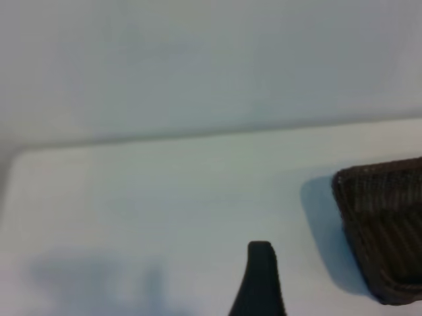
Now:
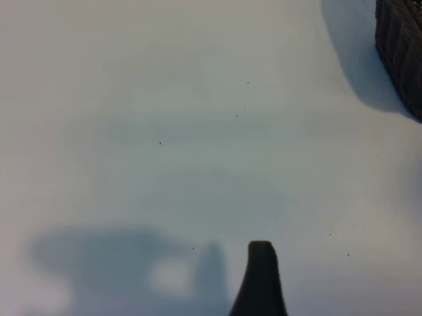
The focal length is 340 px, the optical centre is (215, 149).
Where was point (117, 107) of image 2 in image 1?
[145, 288]
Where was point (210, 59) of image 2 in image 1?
[209, 240]
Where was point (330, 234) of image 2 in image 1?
out of view
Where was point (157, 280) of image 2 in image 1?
out of view
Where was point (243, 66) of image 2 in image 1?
[233, 245]
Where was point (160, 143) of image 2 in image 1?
out of view
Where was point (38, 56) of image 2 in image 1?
[87, 245]
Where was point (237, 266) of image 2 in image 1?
out of view
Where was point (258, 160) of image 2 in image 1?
out of view
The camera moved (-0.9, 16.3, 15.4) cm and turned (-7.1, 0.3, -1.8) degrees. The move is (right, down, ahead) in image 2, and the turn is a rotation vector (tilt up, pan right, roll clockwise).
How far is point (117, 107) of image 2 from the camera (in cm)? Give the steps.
In image 1: (145, 288)
Lens distortion: small
Without the rotation = (145, 288) rotated by (7.1, -0.3, 1.8) degrees = (143, 239)
Shift in y = 239 − 107 = 132 px
Pixels from centre = 239 − 149 = 90 px
Depth = (focal length × move down − pixels from centre × move ahead) ÷ shift = (340 × 16.3 − 90 × 15.4) ÷ 132 = (5542 − 1386) ÷ 132 = 4156 ÷ 132 = 31.5 cm
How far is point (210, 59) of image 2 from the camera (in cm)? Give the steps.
In image 1: (209, 240)
Lens distortion: small
Without the rotation = (209, 240) rotated by (7.1, -0.3, 1.8) degrees = (205, 196)
Shift in y = 196 − 59 = 137 px
Pixels from centre = 196 − 149 = 47 px
Depth = (focal length × move down − pixels from centre × move ahead) ÷ shift = (340 × 16.3 − 47 × 15.4) ÷ 137 = (5542 − 723.8) ÷ 137 = 4818.2 ÷ 137 = 35.2 cm
